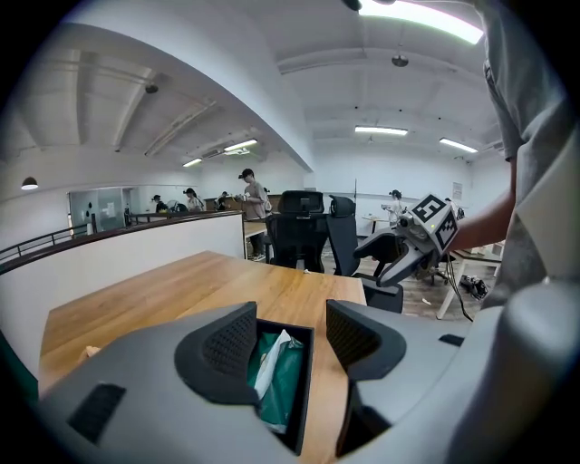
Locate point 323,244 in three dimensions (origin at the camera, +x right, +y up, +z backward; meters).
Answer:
(0.276, -0.091, -1.115)

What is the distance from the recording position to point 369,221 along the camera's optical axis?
151.30 inches

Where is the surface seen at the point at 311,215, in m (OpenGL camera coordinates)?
(0.151, 0.128, -0.947)

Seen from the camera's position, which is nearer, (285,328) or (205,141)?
(285,328)

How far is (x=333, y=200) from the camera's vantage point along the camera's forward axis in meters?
0.950

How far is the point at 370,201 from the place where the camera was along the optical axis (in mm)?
3754

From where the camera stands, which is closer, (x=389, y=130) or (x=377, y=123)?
(x=389, y=130)

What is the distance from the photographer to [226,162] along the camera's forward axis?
5.029 meters

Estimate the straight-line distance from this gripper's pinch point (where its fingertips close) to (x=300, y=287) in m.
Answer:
0.449

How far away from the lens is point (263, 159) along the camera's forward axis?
4.673 m

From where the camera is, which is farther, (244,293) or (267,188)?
(267,188)

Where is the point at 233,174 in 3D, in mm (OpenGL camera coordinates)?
(-2268, 2374, -5021)

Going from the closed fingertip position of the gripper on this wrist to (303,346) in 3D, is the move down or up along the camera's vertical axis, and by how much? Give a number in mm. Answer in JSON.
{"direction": "down", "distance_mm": 158}

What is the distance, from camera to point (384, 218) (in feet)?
11.995

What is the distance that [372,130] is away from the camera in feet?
7.879

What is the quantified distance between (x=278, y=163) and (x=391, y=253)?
16.433 ft

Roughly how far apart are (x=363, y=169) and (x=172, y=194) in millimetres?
7340

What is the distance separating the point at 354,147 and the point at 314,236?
13.532 ft

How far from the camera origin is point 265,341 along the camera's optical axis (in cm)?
21.1

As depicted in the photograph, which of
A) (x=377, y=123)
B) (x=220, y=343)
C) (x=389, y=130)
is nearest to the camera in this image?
(x=220, y=343)

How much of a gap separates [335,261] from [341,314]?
887 mm

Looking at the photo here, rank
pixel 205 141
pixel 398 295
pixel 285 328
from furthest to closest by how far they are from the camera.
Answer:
pixel 205 141, pixel 398 295, pixel 285 328

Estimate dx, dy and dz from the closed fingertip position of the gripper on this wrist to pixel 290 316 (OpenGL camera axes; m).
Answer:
(-0.006, -0.196, -0.262)

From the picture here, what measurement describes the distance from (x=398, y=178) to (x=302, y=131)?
3102 mm

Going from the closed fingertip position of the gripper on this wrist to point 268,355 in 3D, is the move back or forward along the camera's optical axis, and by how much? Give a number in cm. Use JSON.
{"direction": "forward", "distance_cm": 6.2}

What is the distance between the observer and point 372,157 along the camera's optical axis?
3.476 m

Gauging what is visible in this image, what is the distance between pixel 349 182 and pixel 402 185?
1.670 metres
